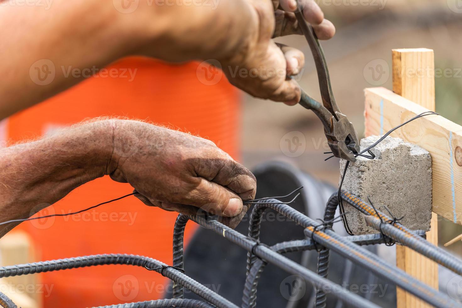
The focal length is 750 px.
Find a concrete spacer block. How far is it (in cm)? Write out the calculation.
Location: (391, 184)
Edge pixels: (342, 160), (430, 203)
Size in the image = √((430 − 342)² + (203 − 160)²) = 98 px
Actual size ≈ 11.9 cm
Distance = focal length × actual size ÷ size in the image = 750 × 11.9 ÷ 98 = 91.1 cm
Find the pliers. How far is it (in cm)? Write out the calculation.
Location: (330, 108)
Edge pixels: (298, 8), (346, 159)
Size in the image = √((346 − 298)² + (159 − 8)²) = 158 px
Actual size ≈ 17.6 cm
Distance = focal length × actual size ÷ size in the image = 750 × 17.6 ÷ 158 = 83.5 cm
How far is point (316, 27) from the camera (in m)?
0.752
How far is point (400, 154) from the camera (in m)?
0.901
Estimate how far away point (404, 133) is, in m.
0.956
